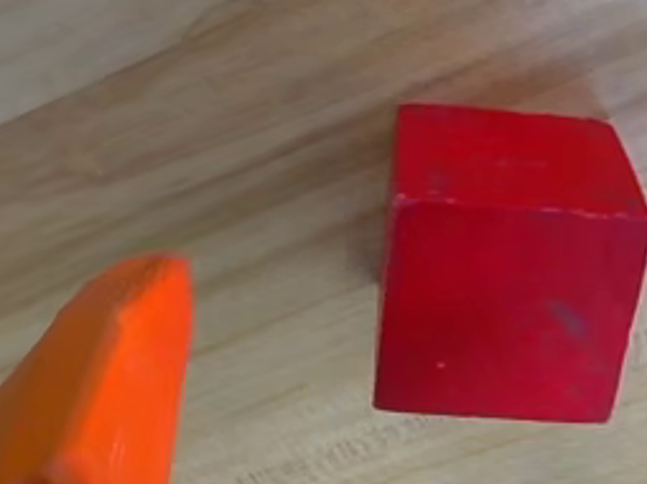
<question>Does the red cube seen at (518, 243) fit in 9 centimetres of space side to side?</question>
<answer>yes</answer>
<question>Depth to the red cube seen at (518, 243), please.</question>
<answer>148 millimetres</answer>
